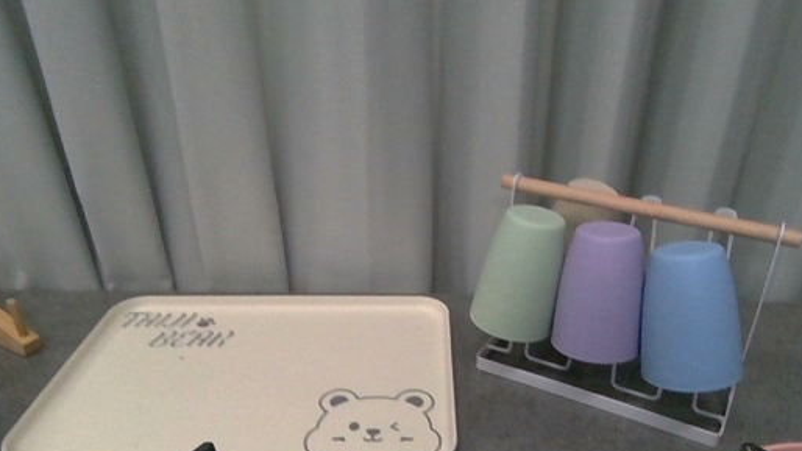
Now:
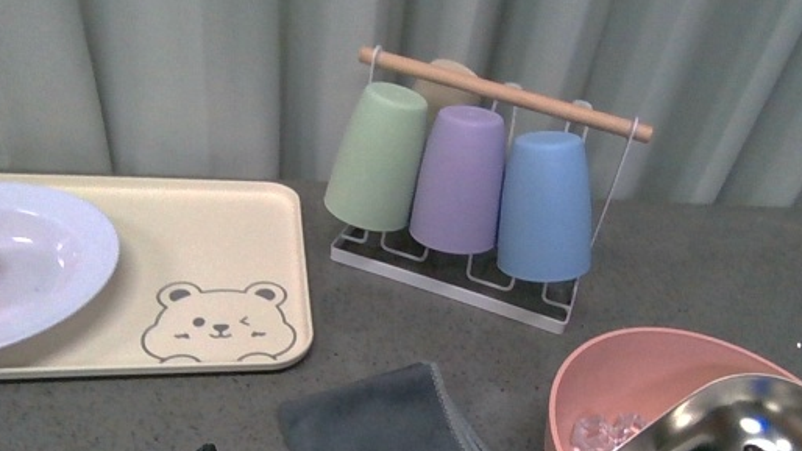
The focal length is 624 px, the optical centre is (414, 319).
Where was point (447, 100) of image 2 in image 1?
[585, 217]
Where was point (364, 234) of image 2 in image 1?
[508, 345]
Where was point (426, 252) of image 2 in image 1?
[569, 361]
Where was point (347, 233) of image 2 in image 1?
[492, 343]
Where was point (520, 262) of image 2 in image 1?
[665, 373]
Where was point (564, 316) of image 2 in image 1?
[718, 427]
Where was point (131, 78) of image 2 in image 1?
[307, 212]
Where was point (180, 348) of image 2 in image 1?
[336, 450]
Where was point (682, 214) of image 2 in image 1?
out of view
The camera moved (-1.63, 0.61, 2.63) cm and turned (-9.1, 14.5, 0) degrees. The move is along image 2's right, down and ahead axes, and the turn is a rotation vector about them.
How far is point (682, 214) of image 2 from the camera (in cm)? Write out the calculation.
Match in image 1: out of view, so can't triangulate
Depth by eye ≈ 78.4 cm
